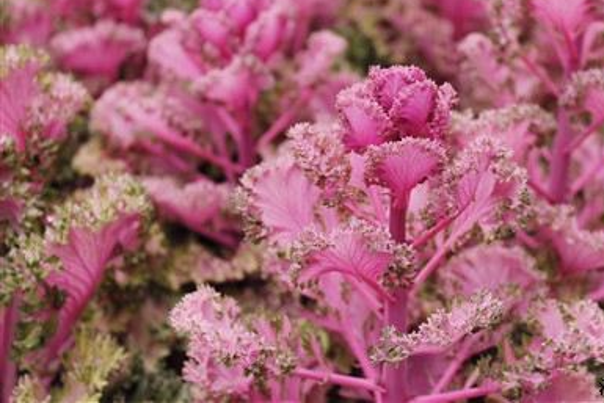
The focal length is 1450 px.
Input: What's the camera depth reading for the ruffled pink leaf near (x=90, y=248) (cm)?
Output: approximately 121.8 centimetres
Input: How far from the camera would you say the plant stem near (x=396, y=311) is (cm)?
Output: approximately 112.2 centimetres
Input: The pink ornamental cabbage near (x=389, y=243) less wide than 53 centimetres?
Output: yes
Input: How much jaw opening does the plant stem near (x=396, y=311) require (cm)?
Output: approximately 1.7 centimetres
Input: Camera-to-pink ornamental cabbage near (x=389, y=243) range (cm)?
Output: approximately 106.4 centimetres
